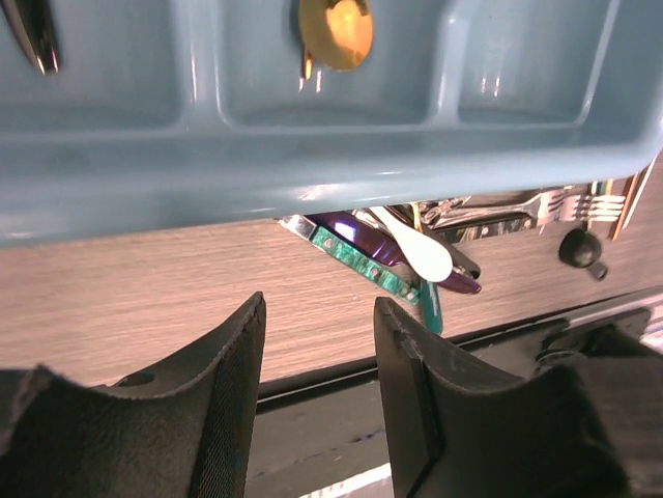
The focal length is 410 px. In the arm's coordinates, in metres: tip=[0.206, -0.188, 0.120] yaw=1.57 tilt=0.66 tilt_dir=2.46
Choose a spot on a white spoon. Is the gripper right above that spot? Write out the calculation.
White spoon: pixel (429, 258)
Where the gripper would land: (244, 220)
Gap right in the image ≈ 0.118 m
Gap up in the image ≈ -0.035 m
Image right, in the arm's axes = (cos(yaw), sin(yaw)) = (cos(1.57), sin(1.57)) = (0.001, 1.000)
Image up, in the arm's axes = (-sin(yaw), cos(yaw)) = (-1.000, 0.001)
Move = gap right × image right + gap up × image up = 0.118 × (0.001, 1.000) + (-0.035) × (-1.000, 0.001) = (0.035, 0.118) m
Target = tip + move = (0.206, -0.188) + (0.035, 0.118) = (0.241, -0.070) m
Distance to move = √(0.035² + 0.118²) = 0.123 m
Lined up (within 0.02 m)? 0.123 ≥ 0.02, so no
